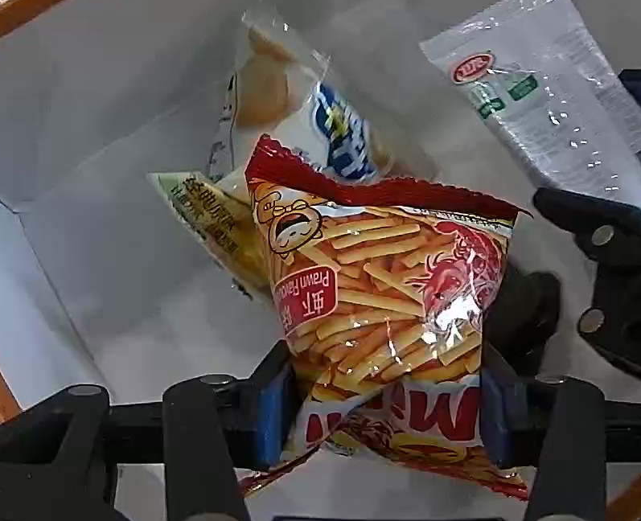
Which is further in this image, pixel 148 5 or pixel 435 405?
pixel 148 5

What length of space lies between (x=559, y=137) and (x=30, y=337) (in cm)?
18.6

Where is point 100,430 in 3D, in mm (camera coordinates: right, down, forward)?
(-36, 27, 89)

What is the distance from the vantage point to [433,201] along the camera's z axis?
150mm

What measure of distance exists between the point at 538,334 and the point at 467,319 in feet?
0.40

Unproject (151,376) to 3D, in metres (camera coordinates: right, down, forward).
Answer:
(-0.070, 0.048, 0.238)

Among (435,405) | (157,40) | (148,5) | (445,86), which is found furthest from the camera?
(445,86)

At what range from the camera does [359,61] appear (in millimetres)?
271

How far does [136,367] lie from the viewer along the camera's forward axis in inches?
9.38

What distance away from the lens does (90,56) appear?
184 mm

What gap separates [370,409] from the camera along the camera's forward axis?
129mm

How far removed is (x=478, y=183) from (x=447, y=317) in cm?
15.1

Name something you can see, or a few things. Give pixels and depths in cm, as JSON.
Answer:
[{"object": "green-edged packet", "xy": [210, 215], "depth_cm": 18.9}]

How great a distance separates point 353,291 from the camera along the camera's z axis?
131 mm

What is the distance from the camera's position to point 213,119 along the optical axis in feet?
0.84

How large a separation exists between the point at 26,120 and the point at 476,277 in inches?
6.32

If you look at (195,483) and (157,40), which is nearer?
(195,483)

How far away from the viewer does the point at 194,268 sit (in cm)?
24.8
